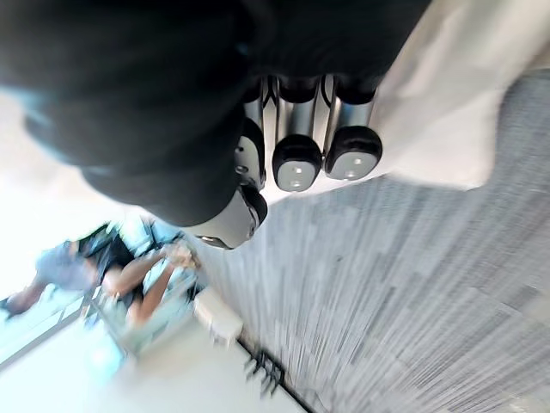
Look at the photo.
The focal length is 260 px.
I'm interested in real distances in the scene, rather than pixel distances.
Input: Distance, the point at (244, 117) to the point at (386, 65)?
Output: ~1.7 inches
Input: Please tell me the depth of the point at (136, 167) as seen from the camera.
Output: ~2.5 inches
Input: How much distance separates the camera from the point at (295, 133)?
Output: ~4.3 inches
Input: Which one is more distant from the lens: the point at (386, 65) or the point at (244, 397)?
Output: the point at (244, 397)
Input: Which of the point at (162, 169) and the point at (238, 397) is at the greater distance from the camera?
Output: the point at (238, 397)
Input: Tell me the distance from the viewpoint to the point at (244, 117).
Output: ~3.4 inches
